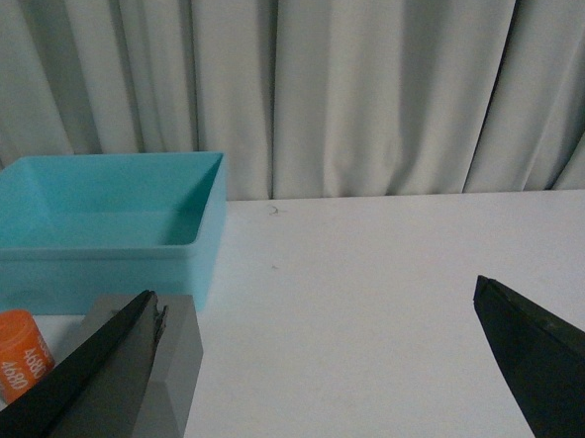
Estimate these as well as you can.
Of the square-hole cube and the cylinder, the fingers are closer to the square-hole cube.
